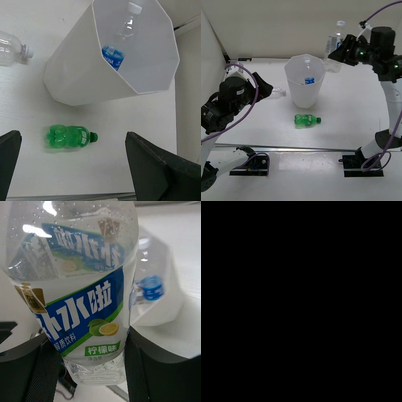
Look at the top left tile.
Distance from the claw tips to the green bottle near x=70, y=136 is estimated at 34.6 cm.
